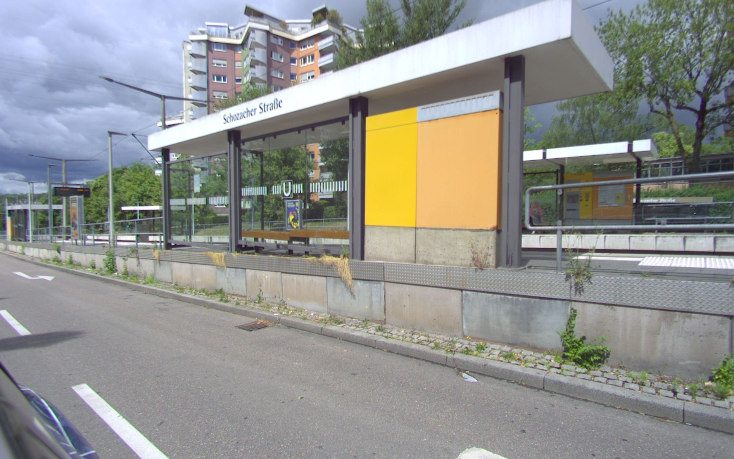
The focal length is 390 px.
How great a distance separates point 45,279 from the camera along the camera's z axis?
1346 cm

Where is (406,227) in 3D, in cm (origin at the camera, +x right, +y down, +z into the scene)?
(53, -3, 526)

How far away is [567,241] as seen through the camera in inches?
159

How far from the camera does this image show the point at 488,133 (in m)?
4.45

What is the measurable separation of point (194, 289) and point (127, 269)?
4.79 meters

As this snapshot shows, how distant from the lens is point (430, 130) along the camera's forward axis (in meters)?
4.95

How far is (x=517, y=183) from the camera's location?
4.29m

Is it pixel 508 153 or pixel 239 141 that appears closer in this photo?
pixel 508 153

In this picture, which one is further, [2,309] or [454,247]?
[2,309]

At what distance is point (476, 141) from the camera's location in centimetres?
455

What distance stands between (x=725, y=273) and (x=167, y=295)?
9.53m

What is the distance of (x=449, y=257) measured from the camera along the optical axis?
4.81 metres

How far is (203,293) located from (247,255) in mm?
1656

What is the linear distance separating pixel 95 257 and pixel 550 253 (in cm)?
1590

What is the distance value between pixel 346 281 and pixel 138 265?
28.9ft

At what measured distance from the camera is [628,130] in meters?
29.6

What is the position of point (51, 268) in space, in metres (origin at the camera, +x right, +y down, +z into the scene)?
(-14.23, 1.71, 17.33)

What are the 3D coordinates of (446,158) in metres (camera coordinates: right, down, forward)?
(1.00, -0.85, 4.83)

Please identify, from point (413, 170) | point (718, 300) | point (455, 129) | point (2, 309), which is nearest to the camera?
point (718, 300)

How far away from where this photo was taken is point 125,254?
40.7ft

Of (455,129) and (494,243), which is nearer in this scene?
(494,243)

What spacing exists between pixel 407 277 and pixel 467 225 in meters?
1.08

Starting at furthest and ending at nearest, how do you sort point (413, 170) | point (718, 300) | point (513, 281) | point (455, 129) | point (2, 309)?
point (2, 309) → point (413, 170) → point (455, 129) → point (513, 281) → point (718, 300)
